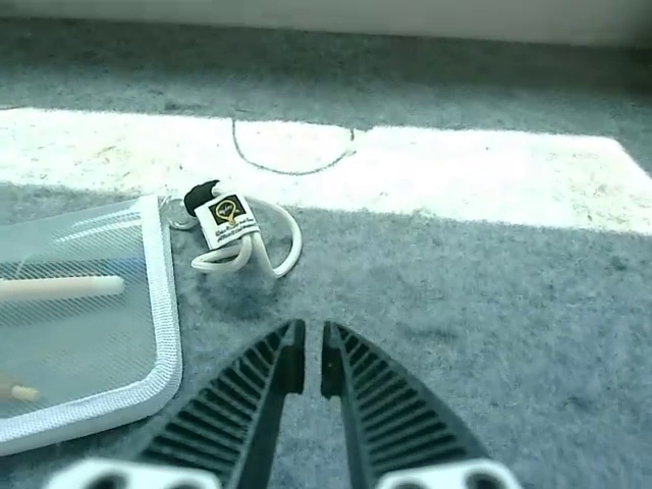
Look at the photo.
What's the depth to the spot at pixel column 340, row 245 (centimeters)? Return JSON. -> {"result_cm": 29.5}
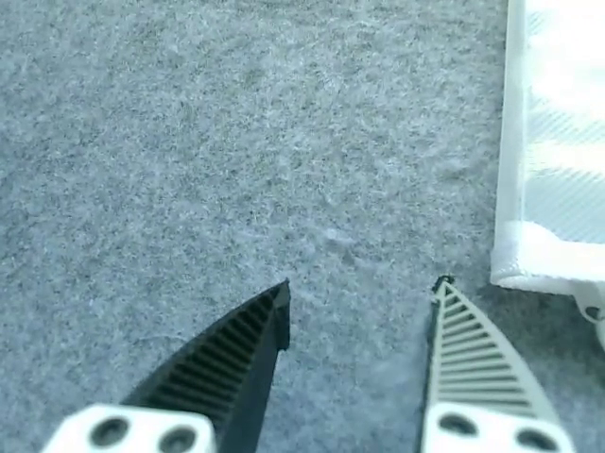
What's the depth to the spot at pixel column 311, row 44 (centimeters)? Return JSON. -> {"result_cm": 18.5}
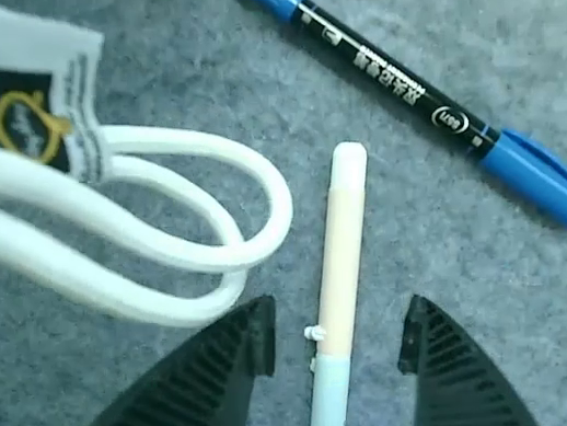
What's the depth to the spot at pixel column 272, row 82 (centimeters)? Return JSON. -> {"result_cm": 16.5}
